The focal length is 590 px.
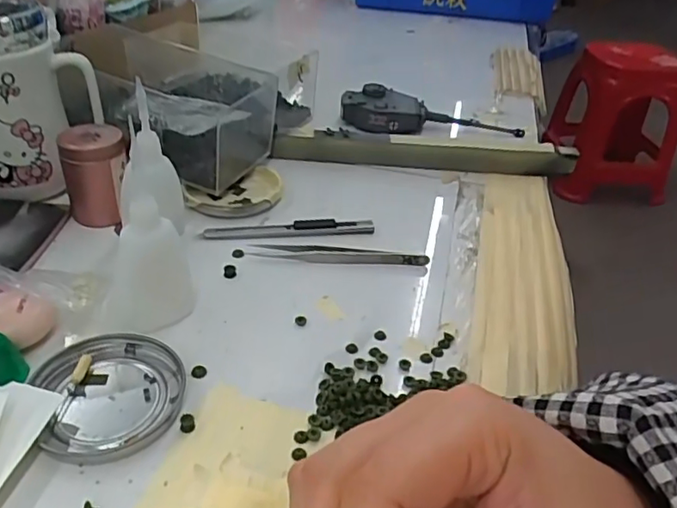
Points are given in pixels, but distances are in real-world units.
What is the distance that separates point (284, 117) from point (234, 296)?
0.278 m

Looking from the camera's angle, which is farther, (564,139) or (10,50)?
(564,139)

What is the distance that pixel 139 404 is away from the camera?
0.303m

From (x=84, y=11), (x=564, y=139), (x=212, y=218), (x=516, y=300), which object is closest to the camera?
(x=516, y=300)

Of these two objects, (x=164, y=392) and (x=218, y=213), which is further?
(x=218, y=213)

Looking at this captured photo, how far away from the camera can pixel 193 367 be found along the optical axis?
0.325 m

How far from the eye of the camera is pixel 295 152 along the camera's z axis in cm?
53.9

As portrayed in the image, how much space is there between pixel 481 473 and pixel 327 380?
0.170 metres

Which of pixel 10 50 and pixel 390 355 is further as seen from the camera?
pixel 10 50

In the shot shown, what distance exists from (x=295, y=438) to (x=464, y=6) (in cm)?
94.5

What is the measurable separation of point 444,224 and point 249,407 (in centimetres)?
23.1

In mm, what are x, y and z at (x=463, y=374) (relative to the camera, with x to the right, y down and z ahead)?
(71, 68, 334)

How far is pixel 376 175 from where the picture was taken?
1.785ft

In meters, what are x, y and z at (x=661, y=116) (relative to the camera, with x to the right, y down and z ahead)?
(1.227, -0.520, 2.268)

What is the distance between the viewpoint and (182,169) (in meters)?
0.487

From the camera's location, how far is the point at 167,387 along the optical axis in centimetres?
31.5

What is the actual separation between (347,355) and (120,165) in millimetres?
218

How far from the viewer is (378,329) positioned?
365 millimetres

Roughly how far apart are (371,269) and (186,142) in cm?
18.2

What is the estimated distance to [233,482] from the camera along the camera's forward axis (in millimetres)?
237

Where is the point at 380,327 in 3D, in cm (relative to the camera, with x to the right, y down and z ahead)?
(2.6, 4.6, 36.6)

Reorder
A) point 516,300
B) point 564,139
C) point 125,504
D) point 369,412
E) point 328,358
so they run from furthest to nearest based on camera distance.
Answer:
1. point 564,139
2. point 516,300
3. point 328,358
4. point 369,412
5. point 125,504

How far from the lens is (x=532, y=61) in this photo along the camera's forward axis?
0.840 m
